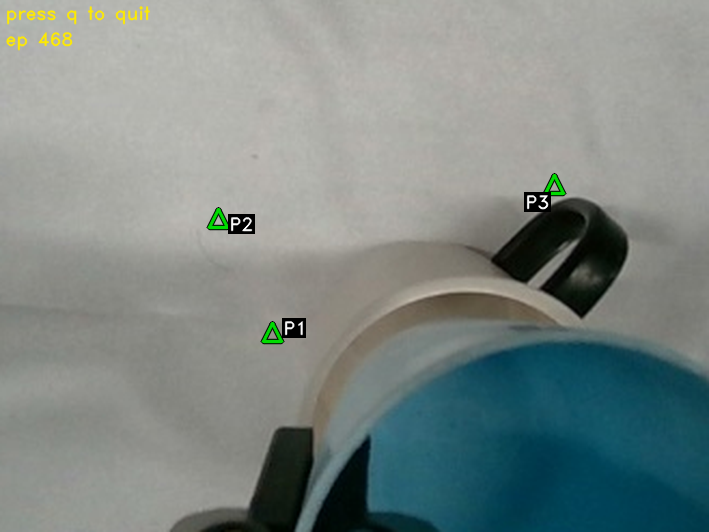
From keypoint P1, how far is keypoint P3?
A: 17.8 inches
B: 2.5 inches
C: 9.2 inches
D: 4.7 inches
D
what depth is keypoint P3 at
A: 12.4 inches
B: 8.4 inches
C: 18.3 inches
A
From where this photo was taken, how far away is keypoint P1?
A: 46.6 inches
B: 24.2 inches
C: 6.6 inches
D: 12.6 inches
D
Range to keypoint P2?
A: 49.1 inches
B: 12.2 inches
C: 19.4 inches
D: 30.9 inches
B
